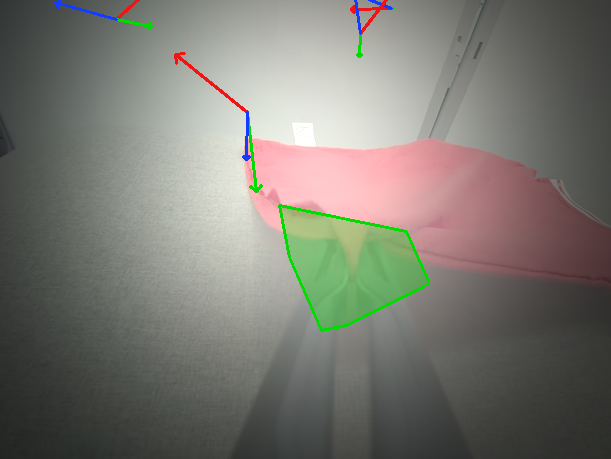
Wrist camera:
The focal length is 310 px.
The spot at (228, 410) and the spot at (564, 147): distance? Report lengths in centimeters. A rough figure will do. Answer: 102
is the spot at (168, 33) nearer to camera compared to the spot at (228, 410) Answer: No.
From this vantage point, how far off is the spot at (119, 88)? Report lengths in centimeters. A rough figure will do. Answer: 68
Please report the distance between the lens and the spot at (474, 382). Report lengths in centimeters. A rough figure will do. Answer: 18
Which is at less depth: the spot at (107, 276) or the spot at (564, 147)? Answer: spot at (107, 276)
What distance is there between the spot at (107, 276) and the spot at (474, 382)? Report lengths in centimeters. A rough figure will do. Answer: 24
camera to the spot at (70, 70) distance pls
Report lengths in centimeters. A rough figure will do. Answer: 66
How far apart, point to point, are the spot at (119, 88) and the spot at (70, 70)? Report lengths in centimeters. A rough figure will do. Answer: 9
